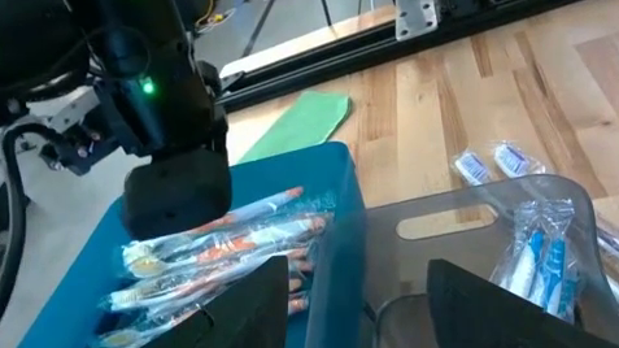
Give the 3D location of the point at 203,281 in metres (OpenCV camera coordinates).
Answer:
(-0.086, 0.087, 0.338)

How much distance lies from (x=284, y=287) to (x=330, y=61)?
1.634 ft

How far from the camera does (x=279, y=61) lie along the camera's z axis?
63.0 centimetres

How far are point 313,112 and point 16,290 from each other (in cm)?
243.5

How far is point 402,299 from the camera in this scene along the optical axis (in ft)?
0.922

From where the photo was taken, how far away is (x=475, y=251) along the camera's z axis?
28.5cm

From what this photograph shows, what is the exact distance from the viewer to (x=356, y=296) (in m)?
0.277

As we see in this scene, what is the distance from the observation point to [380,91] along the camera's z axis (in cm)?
48.9

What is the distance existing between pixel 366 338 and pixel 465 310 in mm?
202

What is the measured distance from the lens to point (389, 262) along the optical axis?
309 mm

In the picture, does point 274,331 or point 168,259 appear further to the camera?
point 168,259

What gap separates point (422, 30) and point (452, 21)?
0.035 meters

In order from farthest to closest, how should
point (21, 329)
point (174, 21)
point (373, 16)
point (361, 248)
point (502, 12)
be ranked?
point (21, 329), point (373, 16), point (502, 12), point (361, 248), point (174, 21)

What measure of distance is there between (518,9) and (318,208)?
33.0 centimetres

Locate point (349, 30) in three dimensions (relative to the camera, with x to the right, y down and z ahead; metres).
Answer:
(0.061, -0.215, 0.645)

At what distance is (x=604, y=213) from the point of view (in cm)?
26.5

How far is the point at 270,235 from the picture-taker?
336 mm

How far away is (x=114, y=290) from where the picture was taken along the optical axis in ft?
1.266

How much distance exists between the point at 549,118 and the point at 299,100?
29.9 cm

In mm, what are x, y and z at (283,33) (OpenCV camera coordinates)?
(-198, -1087, 3339)

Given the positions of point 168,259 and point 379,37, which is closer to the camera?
point 168,259

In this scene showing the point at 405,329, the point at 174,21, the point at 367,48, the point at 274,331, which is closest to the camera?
the point at 274,331
